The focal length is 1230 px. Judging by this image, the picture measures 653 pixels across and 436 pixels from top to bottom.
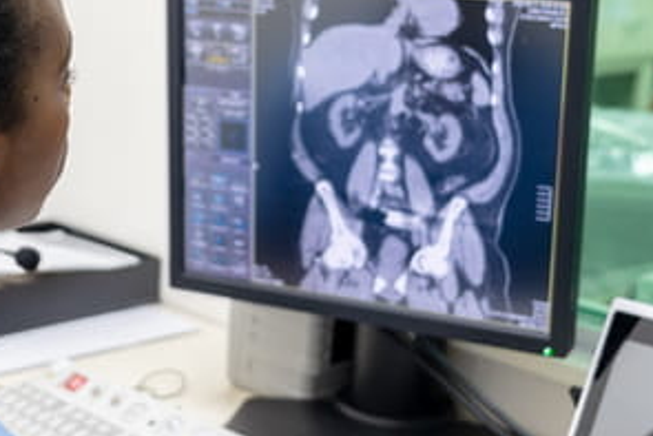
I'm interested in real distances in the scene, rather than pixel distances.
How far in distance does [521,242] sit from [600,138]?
0.56 m

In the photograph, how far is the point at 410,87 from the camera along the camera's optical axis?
1386 millimetres

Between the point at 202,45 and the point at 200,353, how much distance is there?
1.65 feet

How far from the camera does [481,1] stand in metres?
1.32

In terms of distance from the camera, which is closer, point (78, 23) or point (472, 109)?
point (472, 109)

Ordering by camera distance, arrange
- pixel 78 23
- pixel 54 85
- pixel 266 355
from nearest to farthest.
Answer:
pixel 54 85 → pixel 266 355 → pixel 78 23

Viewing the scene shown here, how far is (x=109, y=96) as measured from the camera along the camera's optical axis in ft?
6.58

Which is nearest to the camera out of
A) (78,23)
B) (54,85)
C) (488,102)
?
(54,85)

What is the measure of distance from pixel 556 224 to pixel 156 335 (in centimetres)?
70

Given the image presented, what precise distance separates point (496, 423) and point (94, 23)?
95cm

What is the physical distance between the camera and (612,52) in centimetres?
210

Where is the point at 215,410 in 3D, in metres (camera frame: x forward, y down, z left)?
(1.58, 0.25, 0.14)

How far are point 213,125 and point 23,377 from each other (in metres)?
0.43

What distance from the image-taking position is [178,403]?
1.60 metres

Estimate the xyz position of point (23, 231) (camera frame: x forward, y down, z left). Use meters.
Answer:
(2.06, 0.02, 0.51)

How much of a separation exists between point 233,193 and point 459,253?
0.29 meters

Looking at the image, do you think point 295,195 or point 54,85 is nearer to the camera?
point 54,85

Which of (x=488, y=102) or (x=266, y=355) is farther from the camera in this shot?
(x=266, y=355)

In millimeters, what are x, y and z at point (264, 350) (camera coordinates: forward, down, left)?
(1614, 173, 82)

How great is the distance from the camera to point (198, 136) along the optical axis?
1514 millimetres

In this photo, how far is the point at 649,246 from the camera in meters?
1.86

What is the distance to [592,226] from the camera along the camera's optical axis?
177 centimetres

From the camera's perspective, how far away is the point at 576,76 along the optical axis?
4.24ft
